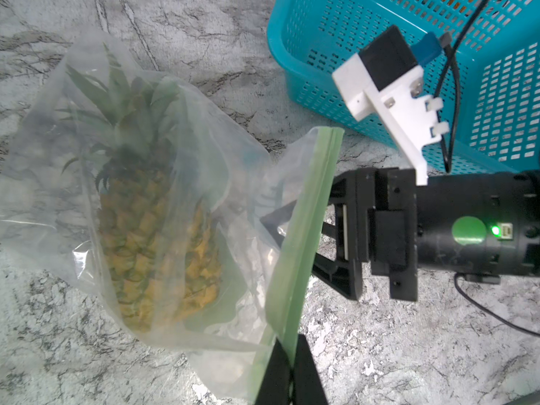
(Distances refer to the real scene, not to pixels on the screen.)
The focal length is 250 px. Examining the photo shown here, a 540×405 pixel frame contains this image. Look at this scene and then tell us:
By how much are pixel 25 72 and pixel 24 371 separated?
0.291 metres

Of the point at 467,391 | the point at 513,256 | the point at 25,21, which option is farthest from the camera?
the point at 467,391

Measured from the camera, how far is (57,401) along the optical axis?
10.08 inches

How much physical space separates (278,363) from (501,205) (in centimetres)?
13.3

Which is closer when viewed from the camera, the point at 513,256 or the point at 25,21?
the point at 513,256

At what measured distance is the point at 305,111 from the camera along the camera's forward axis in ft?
1.093

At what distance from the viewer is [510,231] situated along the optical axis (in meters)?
0.116

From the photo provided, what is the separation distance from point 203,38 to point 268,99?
108 millimetres

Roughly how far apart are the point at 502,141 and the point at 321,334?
0.337 meters

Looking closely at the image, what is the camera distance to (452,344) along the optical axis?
0.324 m

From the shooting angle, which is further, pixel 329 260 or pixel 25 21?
pixel 25 21

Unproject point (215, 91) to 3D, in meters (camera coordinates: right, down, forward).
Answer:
(-0.067, -0.131, 0.318)

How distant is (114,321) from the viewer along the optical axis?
270 millimetres

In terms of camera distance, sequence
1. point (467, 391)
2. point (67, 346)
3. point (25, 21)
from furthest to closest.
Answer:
point (467, 391) > point (25, 21) > point (67, 346)

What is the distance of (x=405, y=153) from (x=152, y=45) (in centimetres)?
31.6

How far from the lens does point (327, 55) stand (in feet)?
1.117

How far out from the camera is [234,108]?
319 mm

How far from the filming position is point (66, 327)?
0.868ft

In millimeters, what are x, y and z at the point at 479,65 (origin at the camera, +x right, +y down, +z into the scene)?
(326, -200, 362)

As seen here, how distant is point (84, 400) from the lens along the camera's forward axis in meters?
0.259

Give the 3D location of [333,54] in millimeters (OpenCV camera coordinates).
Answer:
(91, -195, 343)

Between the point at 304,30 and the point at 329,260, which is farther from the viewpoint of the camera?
the point at 304,30

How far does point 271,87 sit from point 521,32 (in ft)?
1.144
